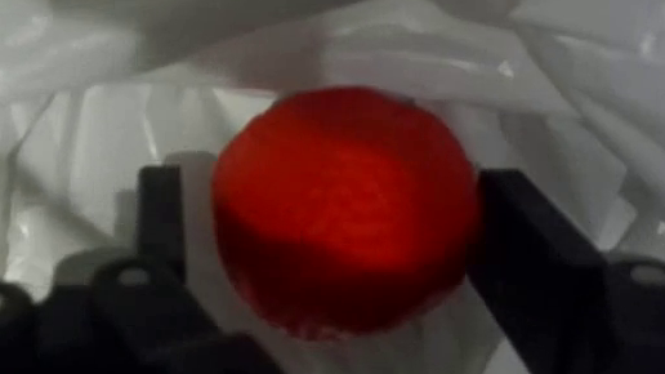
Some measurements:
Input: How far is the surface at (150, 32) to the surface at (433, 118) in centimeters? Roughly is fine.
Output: 6 cm.
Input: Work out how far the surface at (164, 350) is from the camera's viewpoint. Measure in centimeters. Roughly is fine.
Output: 10 cm.
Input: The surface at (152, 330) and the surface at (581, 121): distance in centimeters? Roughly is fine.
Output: 10 cm.
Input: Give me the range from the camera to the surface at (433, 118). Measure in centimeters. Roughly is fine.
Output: 17 cm.
